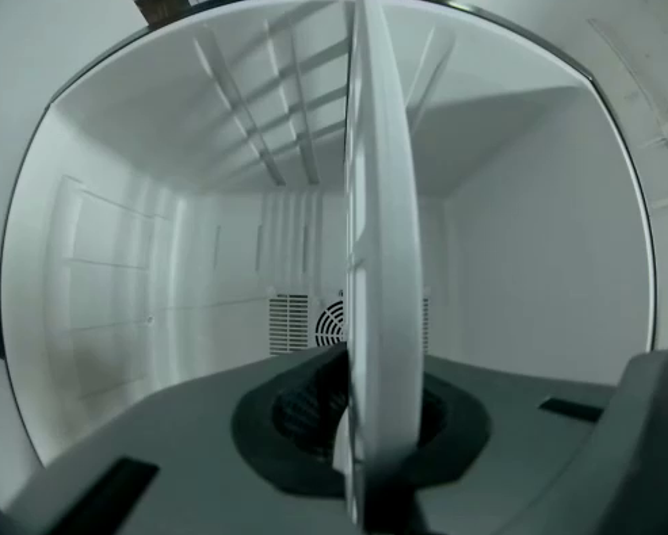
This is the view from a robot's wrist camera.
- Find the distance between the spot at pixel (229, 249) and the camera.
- 244mm
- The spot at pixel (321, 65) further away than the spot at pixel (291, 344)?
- no
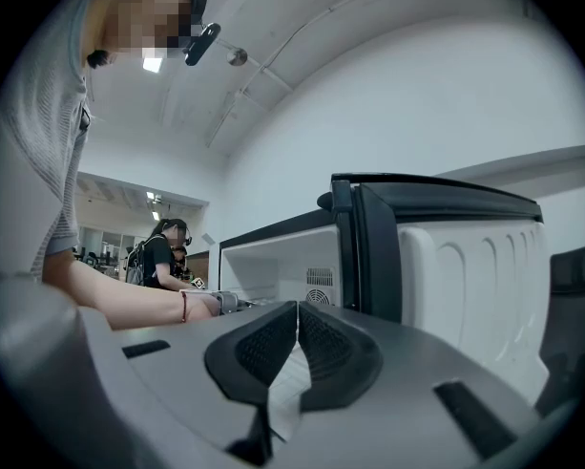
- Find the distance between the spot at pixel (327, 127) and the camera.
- 806mm
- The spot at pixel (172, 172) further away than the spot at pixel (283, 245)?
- yes
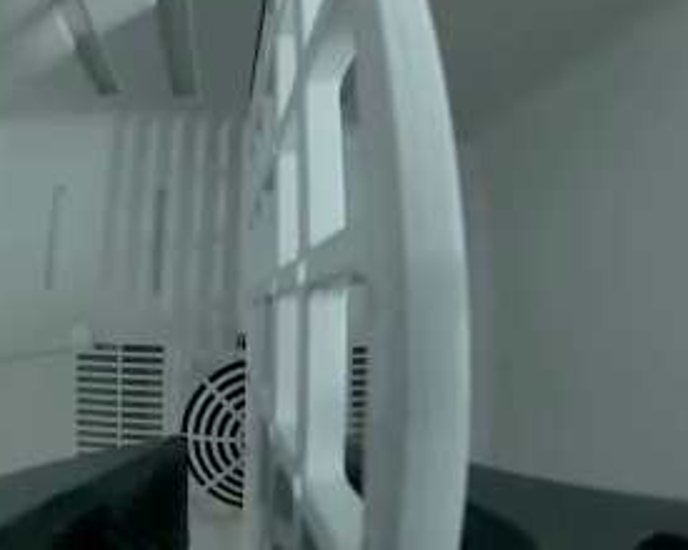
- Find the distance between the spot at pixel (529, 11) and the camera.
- 126mm
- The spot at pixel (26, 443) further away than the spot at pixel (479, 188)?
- no
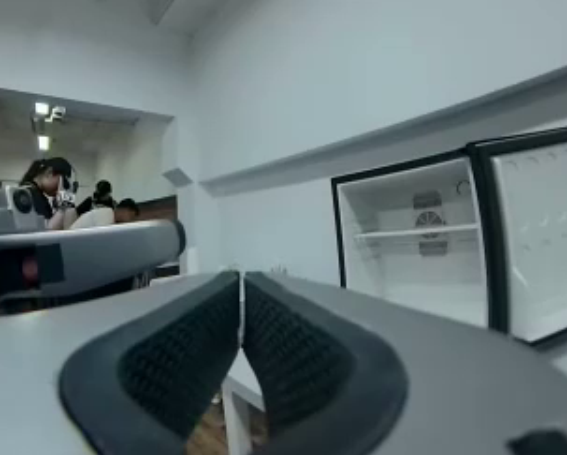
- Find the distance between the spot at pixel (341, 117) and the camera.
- 1340mm
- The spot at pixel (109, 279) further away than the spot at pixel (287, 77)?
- no
